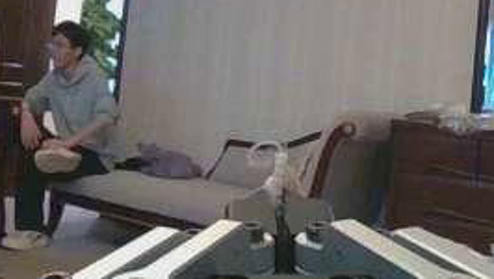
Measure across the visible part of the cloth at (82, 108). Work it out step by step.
Actual size ≈ 41.2 cm
Edge pixels: (63, 137), (106, 76)
Size in pixels = √((106 − 63)² + (137 − 76)²) = 75 px
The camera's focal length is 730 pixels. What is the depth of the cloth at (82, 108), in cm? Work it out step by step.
Depth = focal length × actual size ÷ size in pixels = 730 × 41.2 ÷ 75 = 401.0 cm
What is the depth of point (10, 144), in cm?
383.4
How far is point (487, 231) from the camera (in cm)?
298.8
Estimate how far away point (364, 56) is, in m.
3.95
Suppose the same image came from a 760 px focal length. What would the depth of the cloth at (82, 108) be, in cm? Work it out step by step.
Depth = focal length × actual size ÷ size in pixels = 760 × 41.2 ÷ 75 = 417.5 cm
